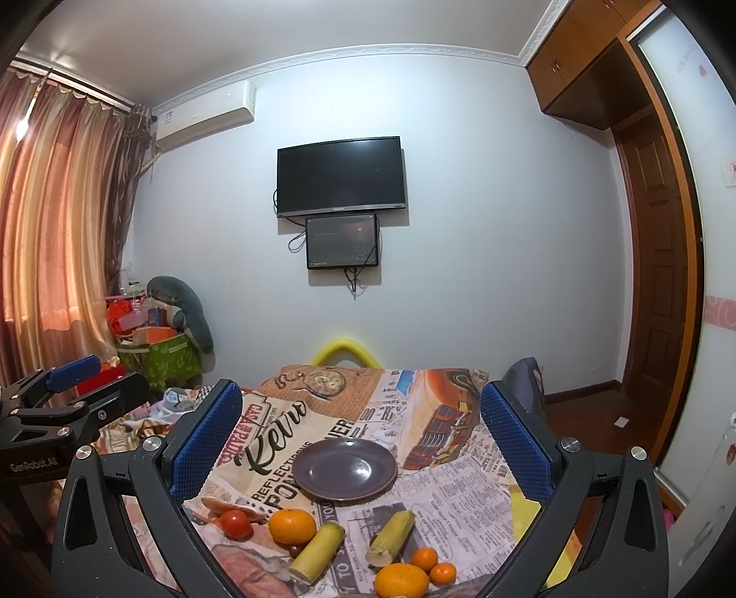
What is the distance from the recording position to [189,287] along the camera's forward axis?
5.224 ft

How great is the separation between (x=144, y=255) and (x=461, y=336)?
2319 millimetres

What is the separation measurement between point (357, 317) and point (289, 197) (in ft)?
2.610

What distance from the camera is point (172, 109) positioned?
1450 mm

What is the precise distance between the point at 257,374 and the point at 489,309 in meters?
1.488

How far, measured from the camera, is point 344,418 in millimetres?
686

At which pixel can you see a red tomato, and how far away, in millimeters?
(236, 523), 283 millimeters

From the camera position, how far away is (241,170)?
1580 millimetres

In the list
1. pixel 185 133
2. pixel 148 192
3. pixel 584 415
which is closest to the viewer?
pixel 584 415

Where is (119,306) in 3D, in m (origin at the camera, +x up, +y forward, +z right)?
(-0.014, 1.365, -1.569)

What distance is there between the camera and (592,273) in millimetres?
1442

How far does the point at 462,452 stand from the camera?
0.499 metres

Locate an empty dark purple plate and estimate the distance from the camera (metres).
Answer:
[344,468], 0.479 metres

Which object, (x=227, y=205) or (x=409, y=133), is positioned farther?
(x=227, y=205)

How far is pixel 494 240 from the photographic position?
1.495 meters

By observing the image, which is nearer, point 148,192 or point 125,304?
point 125,304

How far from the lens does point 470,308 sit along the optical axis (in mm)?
1555

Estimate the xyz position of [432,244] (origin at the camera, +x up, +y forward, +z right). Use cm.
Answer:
(33.8, 153.4, 40.5)

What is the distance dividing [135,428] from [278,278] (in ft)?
3.920
